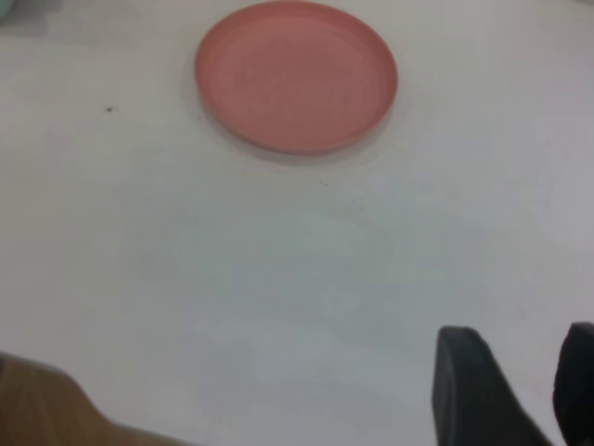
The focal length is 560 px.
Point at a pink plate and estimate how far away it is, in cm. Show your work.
Position in the image: (298, 76)
Edges: (197, 77), (396, 77)
Span in pixels = 396 - 197 = 199 px
True span ≈ 20.4 cm
Distance = focal length × true span / span in pixels = 560 × 20.4 / 199 = 57.4 cm
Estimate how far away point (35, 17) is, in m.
0.607
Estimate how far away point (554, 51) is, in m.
0.636
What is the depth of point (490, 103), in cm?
58.7
